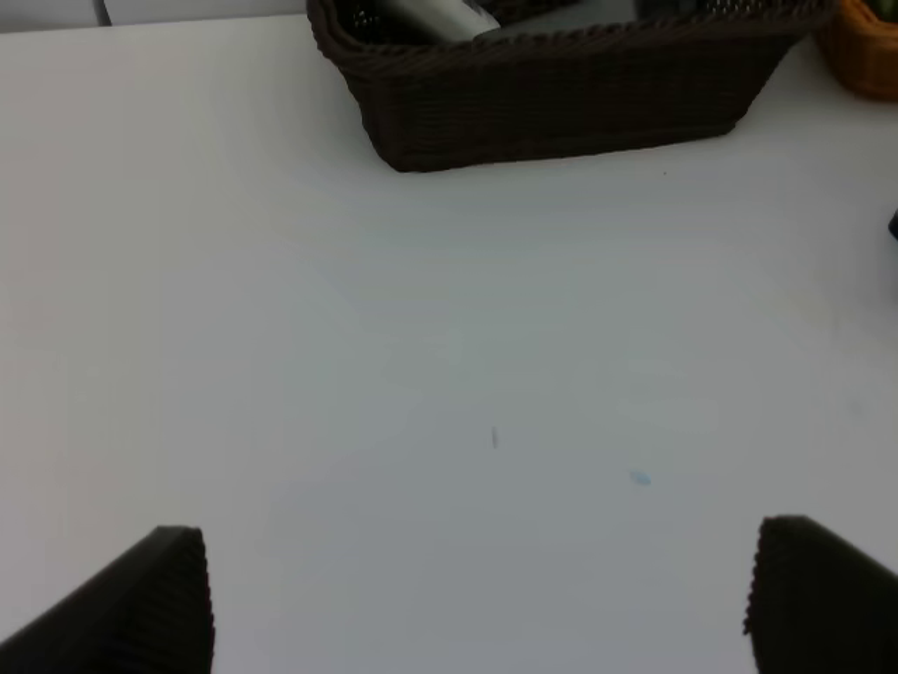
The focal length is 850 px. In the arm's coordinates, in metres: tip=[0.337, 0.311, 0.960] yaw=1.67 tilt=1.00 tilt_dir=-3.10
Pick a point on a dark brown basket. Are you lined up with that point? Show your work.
Dark brown basket: pixel (561, 91)
Spot straight below the gripper: below the image
Offset right in the image ≈ 0.079 m
Offset up in the image ≈ 0.356 m
Image right, in the arm's axes = (cos(yaw), sin(yaw)) = (cos(1.67), sin(1.67)) = (-0.099, 0.995)
Image up, in the arm's axes = (-sin(yaw), cos(yaw)) = (-0.995, -0.099)
Move = offset right × image right + offset up × image up = 0.079 × (-0.099, 0.995) + 0.356 × (-0.995, -0.099) = (-0.362, 0.043) m
Target = tip + move = (0.337, 0.311) + (-0.362, 0.043) = (-0.025, 0.354) m
Length of the move = √((-0.362)² + 0.043²) = 0.365 m
Lined up (within 0.02 m)? 0.365 ≥ 0.02, so no
